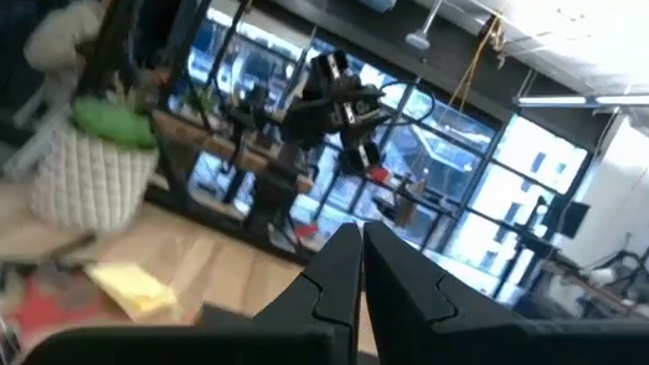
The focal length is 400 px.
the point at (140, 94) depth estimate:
61.4 cm
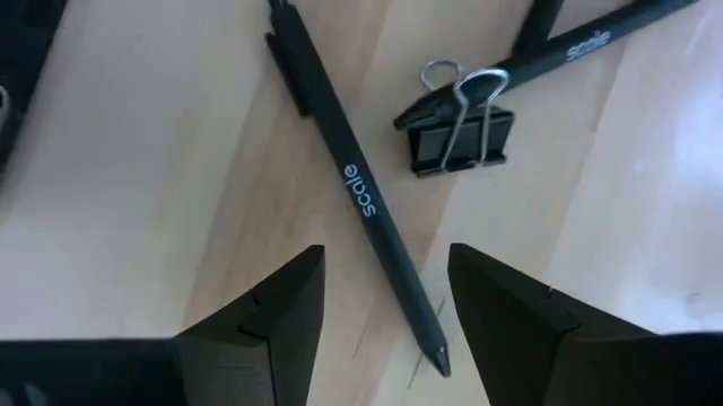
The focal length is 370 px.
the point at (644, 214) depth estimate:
14.4 cm
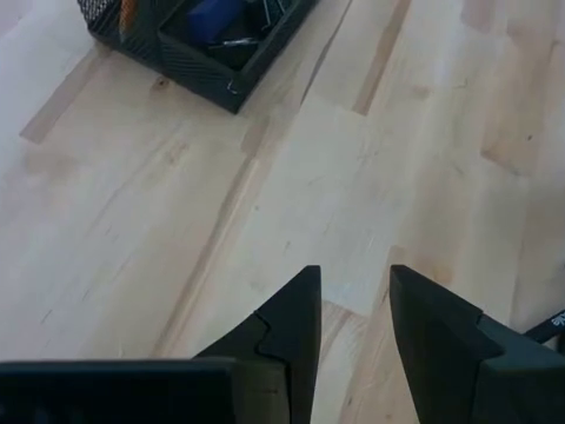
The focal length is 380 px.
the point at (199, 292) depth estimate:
20.7 cm
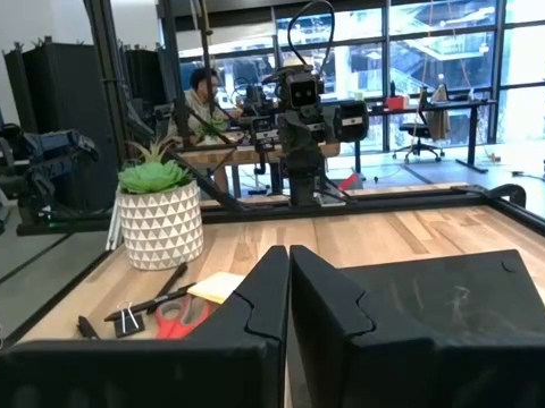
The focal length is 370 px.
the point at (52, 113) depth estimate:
329.8 cm
